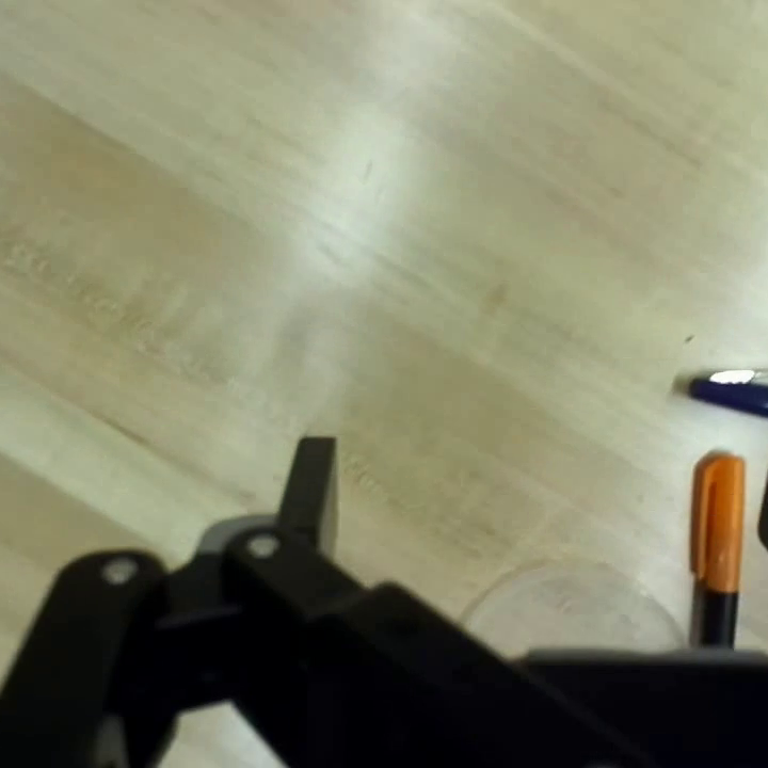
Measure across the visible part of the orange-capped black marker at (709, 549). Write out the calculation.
True span ≈ 1.6 cm
Opposite edges: (690, 549), (741, 551)
Apparent span = √((741 − 690)² + (551 − 549)²) = 51 px
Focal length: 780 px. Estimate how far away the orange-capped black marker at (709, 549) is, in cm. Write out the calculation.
Distance = focal length × true span / apparent span = 780 × 1.6 / 51 = 24.5 cm
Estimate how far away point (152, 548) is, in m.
0.259
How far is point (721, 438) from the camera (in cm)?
25.0
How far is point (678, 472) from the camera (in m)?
0.252
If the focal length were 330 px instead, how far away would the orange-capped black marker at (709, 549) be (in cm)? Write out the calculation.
Distance = focal length × true span / apparent span = 330 × 1.6 / 51 = 10.4 cm
